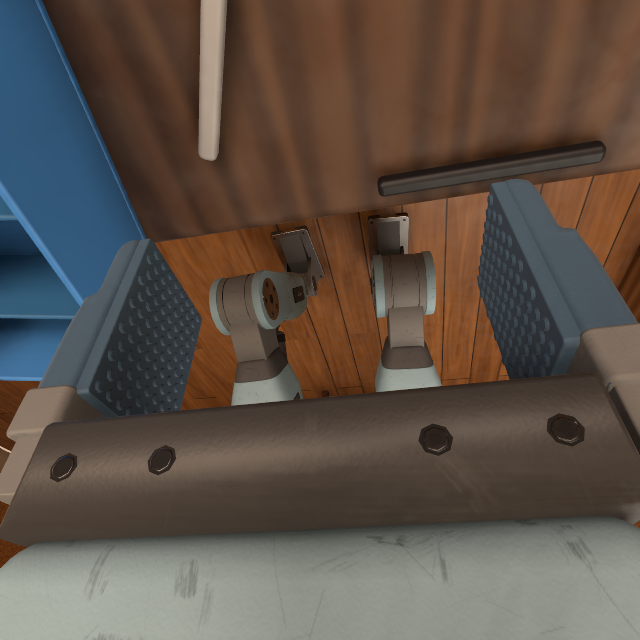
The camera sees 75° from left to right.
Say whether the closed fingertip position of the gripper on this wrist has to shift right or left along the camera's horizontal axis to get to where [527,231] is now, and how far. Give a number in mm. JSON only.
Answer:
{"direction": "right", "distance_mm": 46}

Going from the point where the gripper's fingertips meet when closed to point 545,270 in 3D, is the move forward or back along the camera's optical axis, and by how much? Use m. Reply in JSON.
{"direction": "back", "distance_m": 0.044}

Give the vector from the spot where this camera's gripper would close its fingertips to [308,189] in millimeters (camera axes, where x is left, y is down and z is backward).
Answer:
(9, -74, -166)

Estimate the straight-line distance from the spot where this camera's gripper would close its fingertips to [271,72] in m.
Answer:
0.164

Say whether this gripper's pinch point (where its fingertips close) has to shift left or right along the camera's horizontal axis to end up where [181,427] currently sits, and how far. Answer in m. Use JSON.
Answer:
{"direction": "left", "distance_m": 0.024}

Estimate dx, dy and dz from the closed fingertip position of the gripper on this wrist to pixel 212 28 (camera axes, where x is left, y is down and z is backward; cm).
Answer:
(5.5, -12.8, -8.0)

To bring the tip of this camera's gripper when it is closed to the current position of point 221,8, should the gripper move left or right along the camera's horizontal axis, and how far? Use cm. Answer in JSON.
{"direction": "left", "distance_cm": 4.9}

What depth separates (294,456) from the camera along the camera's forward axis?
6.4 cm

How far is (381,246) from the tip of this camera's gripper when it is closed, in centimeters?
121.7

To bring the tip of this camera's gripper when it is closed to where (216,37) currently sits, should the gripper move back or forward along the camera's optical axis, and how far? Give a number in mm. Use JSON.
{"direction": "forward", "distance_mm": 83}

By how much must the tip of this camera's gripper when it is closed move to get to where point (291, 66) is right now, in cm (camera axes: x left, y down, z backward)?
(1.7, -12.3, -10.4)

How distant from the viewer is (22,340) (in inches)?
13.79

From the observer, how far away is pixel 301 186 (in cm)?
29.4

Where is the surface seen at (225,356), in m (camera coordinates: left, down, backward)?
(0.434, 0.168, -1.925)

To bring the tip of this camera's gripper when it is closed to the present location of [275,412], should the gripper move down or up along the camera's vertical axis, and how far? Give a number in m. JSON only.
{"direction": "down", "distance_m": 0.034}

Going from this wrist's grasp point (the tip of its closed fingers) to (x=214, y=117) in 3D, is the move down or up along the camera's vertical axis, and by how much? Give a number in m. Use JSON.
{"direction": "up", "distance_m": 0.101}

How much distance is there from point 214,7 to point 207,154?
0.080 meters

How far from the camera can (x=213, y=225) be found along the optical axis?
0.324 m
